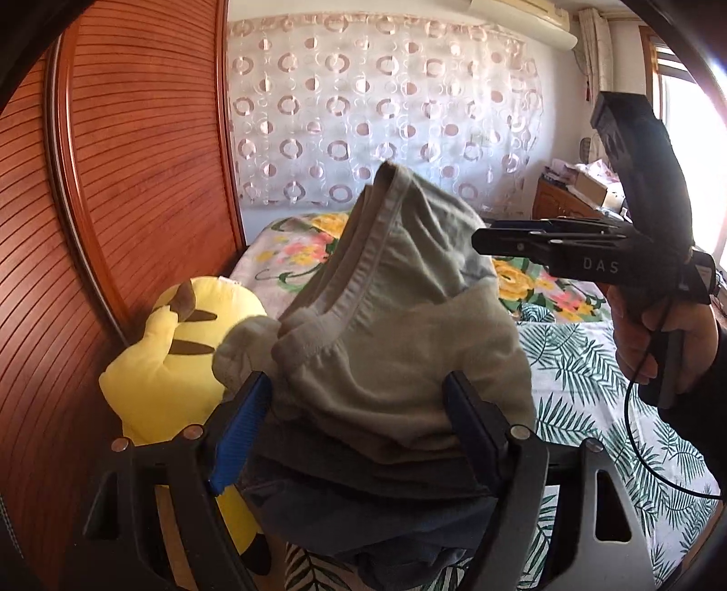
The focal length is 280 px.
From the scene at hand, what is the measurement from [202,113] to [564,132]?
8.066 feet

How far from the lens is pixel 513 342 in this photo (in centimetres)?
12.8

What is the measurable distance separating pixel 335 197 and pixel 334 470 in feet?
6.506

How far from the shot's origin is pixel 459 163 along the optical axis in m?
1.746

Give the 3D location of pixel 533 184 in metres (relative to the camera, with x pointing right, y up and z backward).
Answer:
(1.415, 0.977, -1.783)

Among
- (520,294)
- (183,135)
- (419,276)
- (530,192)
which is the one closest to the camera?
(419,276)

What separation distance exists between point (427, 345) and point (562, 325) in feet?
1.225

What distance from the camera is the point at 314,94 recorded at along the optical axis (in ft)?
4.748

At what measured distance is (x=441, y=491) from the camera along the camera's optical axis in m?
0.105

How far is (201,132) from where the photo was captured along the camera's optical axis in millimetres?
667

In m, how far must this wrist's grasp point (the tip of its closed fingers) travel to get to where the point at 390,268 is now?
0.064

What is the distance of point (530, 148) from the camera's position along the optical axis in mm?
1597

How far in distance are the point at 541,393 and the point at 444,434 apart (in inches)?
9.73

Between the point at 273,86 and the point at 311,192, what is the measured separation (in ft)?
2.785

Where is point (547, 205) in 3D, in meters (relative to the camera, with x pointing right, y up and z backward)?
(1.499, 0.791, -1.737)

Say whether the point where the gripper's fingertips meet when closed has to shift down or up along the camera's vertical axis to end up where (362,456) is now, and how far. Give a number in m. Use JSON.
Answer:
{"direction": "down", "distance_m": 0.037}

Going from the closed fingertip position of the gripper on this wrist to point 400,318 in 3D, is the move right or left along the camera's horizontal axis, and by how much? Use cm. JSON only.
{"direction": "right", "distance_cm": 2.3}

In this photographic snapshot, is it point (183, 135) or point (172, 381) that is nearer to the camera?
point (172, 381)

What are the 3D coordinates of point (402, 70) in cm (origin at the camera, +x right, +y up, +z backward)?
(29.6, 154.6, -135.0)

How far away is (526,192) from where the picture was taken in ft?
5.977

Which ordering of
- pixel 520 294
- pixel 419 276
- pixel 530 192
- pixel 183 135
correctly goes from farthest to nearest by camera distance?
pixel 530 192, pixel 520 294, pixel 183 135, pixel 419 276

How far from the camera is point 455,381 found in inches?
4.07

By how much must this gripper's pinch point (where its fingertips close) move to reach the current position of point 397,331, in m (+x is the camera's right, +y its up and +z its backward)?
(0.021, 0.022, -0.009)

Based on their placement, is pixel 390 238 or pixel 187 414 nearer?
pixel 390 238

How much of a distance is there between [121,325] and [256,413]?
544mm

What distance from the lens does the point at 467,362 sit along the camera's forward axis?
123 millimetres

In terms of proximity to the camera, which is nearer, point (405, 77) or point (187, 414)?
point (187, 414)
